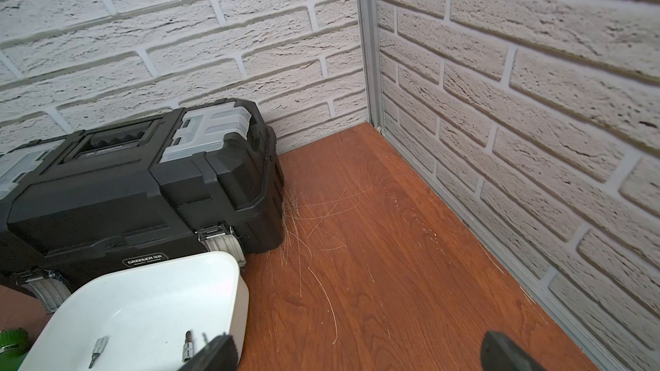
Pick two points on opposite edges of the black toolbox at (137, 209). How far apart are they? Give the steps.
Real span: about 22.2 cm
Endpoints: (118, 123), (150, 262)
Apparent span = sqrt((150 - 118)^2 + (262 - 123)^2) = 143 px
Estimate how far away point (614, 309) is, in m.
0.29
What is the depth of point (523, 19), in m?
0.27
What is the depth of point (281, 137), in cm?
63.6
